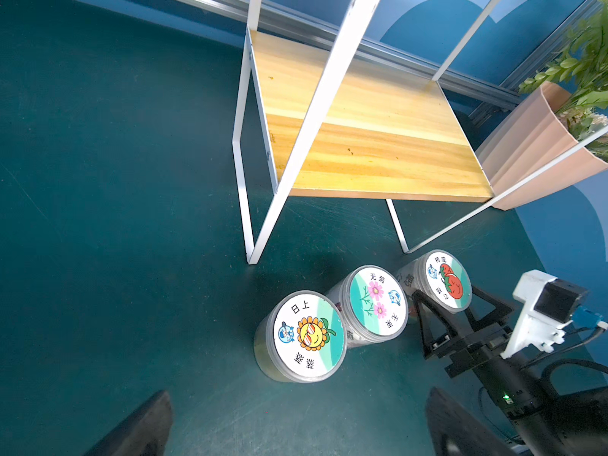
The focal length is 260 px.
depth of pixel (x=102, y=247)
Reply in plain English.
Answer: From the look of it, pixel (x=102, y=247) is 0.281 metres from the camera.
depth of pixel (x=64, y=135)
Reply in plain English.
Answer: From the look of it, pixel (x=64, y=135) is 0.320 metres from the camera.
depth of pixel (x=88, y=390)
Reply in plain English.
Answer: From the look of it, pixel (x=88, y=390) is 0.228 metres from the camera.
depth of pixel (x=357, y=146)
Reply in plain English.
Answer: From the look of it, pixel (x=357, y=146) is 0.265 metres from the camera.
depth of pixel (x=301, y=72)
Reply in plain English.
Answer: From the look of it, pixel (x=301, y=72) is 0.284 metres from the camera.
